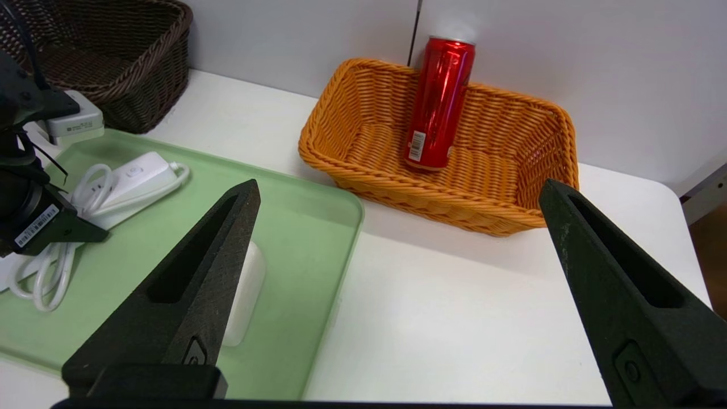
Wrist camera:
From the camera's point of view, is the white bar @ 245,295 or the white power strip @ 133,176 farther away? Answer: white power strip
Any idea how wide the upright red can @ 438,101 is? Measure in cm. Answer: 5.6
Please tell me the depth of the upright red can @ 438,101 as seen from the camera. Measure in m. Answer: 0.420
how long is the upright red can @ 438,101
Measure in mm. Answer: 148
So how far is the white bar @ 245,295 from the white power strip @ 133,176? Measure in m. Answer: 0.200
